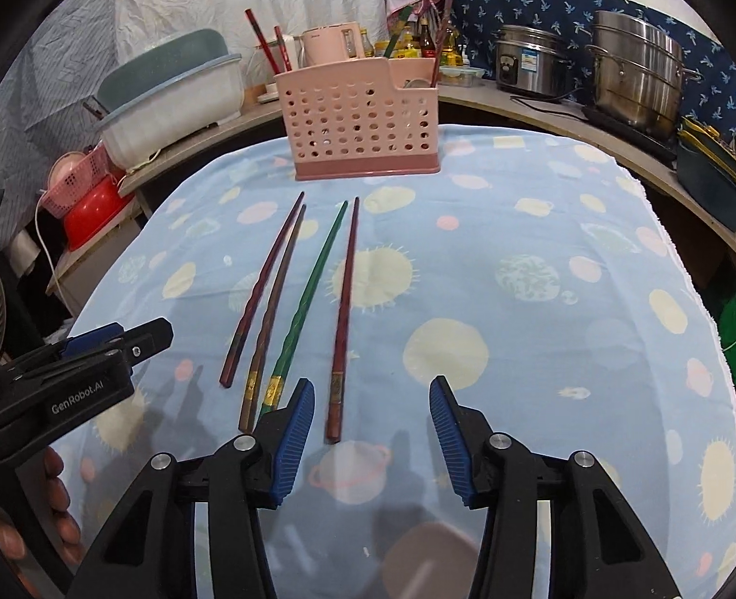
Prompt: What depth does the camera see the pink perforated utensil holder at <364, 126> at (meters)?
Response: Measured from the camera, the pink perforated utensil holder at <364, 126> is 0.29m away.

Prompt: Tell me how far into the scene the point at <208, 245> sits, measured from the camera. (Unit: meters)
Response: The range from the camera to the point at <208, 245> is 0.29m.

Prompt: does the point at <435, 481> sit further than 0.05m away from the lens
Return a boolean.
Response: true

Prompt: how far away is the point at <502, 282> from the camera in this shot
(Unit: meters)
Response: Seen from the camera, the point at <502, 282> lies at a depth of 0.20m.

